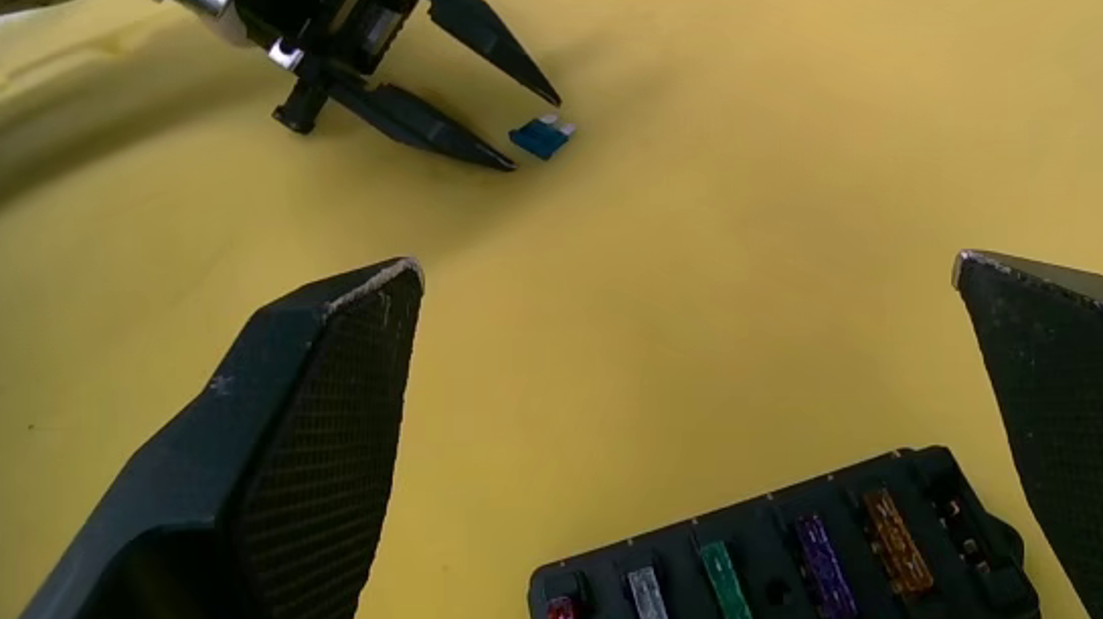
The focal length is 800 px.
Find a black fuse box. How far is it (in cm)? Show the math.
Pixel: (859, 581)
Endpoints: (535, 574), (1023, 574)
Apparent size = 1023 - 535 = 488 px
Real size ≈ 9.1 cm
Depth = focal length * real size / apparent size = 800 * 9.1 / 488 = 14.9 cm
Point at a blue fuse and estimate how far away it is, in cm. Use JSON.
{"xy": [541, 136], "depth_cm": 28.3}
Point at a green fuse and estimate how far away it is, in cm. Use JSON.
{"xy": [715, 559], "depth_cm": 14.9}
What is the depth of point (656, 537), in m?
0.16
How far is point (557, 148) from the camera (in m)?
0.28
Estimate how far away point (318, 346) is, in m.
0.07
